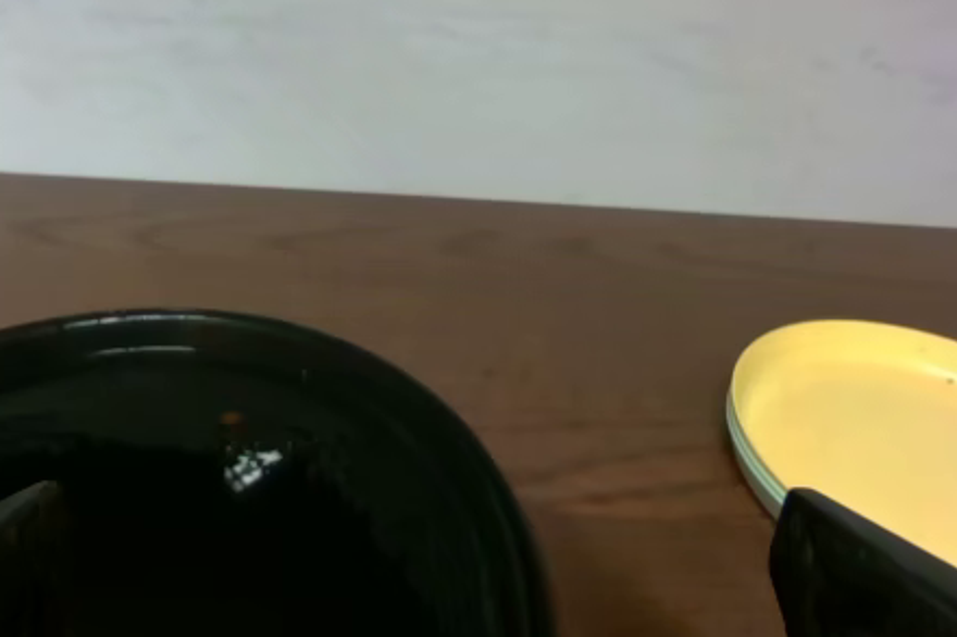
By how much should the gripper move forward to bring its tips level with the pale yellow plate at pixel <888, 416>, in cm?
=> 24.2 cm.
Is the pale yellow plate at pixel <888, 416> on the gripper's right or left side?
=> Right.
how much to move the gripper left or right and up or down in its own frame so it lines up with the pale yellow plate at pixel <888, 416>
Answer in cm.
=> Right: 25.0 cm / down: 14.5 cm.
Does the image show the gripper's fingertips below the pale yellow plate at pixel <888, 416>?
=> Yes.
